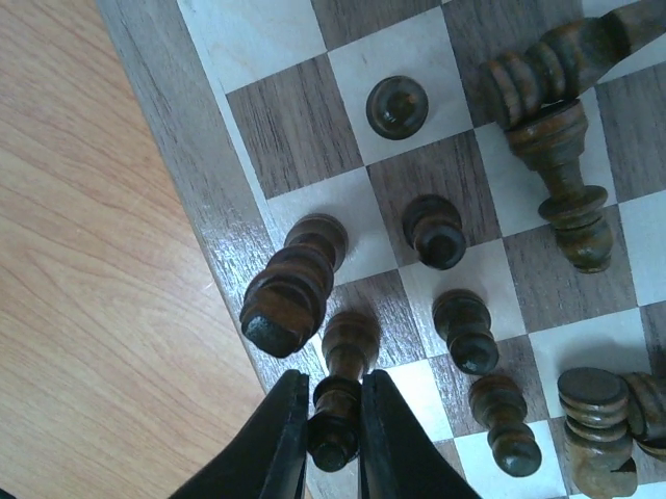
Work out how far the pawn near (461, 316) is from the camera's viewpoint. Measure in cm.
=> 10.6 centimetres
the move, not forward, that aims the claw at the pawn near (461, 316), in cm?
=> right 3.2 centimetres and up 0.8 centimetres
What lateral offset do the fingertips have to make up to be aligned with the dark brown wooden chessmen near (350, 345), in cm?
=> right 0.3 centimetres
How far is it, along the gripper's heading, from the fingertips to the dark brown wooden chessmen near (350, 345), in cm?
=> 1.9 centimetres
